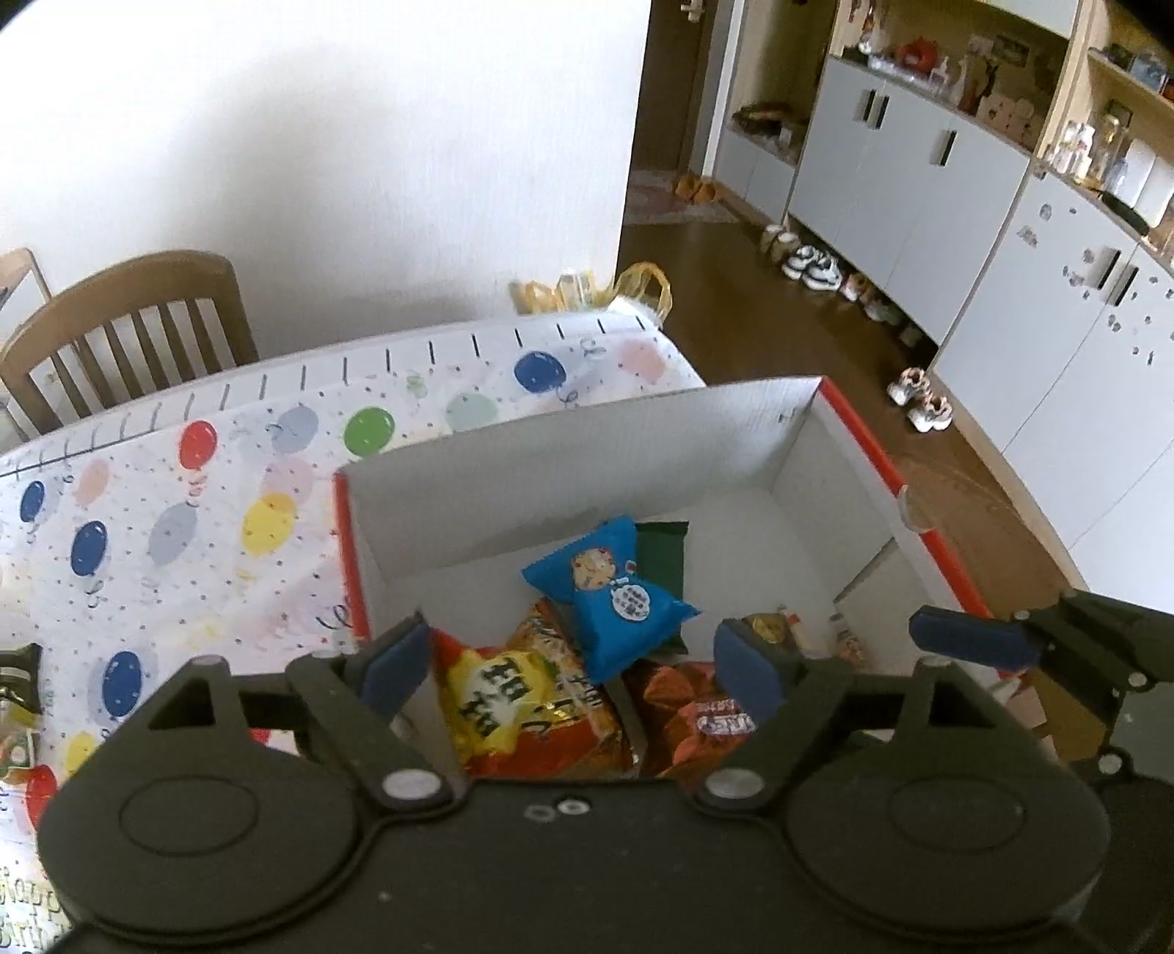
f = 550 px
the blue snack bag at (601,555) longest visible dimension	61 millimeters
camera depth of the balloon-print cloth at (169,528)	319 millimeters
